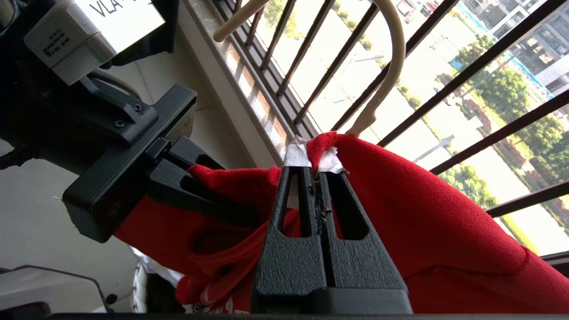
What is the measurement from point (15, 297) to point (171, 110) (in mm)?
729

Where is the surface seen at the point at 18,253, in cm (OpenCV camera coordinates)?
(-80.0, 27.7, 86.8)

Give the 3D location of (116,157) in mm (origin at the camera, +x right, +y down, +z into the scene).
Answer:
(-113, -3, 194)

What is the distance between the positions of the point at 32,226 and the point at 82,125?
0.988 meters

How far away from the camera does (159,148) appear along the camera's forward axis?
8.20 inches

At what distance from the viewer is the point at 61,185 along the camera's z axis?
993 mm

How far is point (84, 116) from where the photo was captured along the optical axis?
0.666ft

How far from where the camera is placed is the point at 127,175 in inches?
7.56

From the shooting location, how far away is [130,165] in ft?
0.630

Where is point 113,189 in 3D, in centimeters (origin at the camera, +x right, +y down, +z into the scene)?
(-10.9, 1.8, 18.3)

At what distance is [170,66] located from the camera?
1331 millimetres

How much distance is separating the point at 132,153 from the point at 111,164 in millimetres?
15

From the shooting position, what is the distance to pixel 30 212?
0.924m

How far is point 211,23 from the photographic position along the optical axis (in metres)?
1.130

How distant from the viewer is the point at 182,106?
0.239 metres

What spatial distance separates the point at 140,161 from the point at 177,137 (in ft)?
0.153
